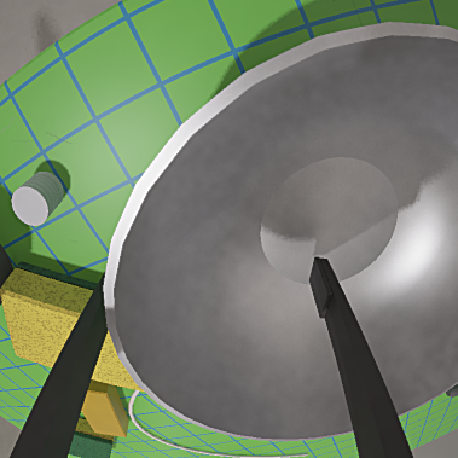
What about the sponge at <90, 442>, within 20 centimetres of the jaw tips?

No

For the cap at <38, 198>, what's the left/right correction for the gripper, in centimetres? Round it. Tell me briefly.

Approximately 9 centimetres to the left.

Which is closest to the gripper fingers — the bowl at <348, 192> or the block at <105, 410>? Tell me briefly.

closer: the bowl

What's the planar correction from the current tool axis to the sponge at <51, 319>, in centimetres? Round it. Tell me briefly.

Approximately 10 centimetres to the left and 3 centimetres down.

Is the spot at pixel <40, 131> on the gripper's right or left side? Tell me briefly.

Confirmed: left.

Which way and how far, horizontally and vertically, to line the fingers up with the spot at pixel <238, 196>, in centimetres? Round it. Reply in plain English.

Needs 1 centimetre to the right and 3 centimetres up to point at the spot at pixel <238, 196>.

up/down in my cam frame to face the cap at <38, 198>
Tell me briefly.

Up, in its own frame.

